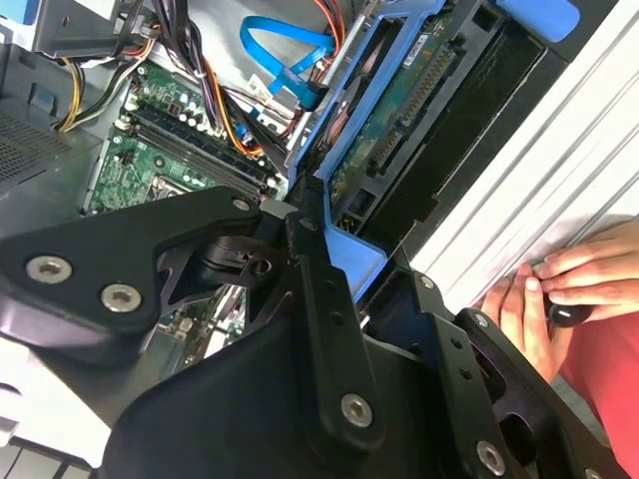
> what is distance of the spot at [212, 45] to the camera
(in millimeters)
The camera is 360 mm from the spot at [212, 45].
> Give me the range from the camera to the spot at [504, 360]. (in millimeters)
107 mm.
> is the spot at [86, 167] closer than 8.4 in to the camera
No.
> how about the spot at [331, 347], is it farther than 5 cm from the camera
Yes.
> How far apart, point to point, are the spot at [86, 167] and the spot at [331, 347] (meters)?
~0.398 m
